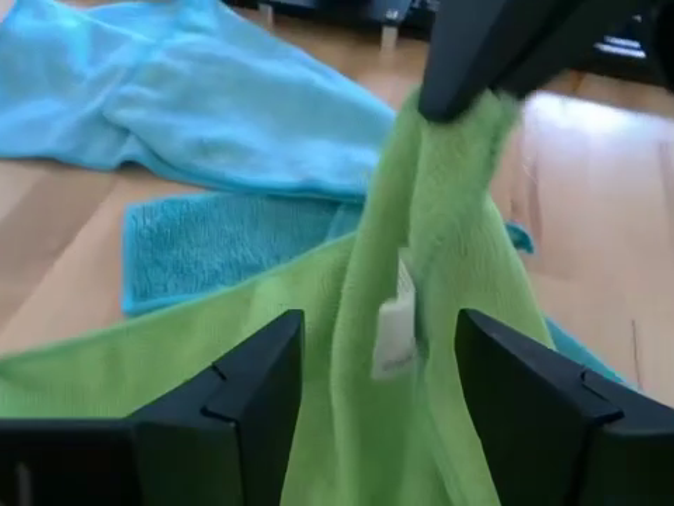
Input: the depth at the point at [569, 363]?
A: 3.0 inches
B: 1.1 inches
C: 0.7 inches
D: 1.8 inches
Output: A
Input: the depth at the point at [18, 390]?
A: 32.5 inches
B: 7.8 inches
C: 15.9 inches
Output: B
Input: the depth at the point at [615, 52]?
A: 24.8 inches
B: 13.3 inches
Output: B
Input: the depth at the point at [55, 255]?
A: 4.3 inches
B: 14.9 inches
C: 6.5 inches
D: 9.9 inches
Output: D
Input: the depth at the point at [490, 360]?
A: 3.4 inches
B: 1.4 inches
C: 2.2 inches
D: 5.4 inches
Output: A
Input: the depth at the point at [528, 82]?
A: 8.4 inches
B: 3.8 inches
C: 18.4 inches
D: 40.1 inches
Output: B
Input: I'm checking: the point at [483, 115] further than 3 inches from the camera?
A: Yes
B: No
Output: A
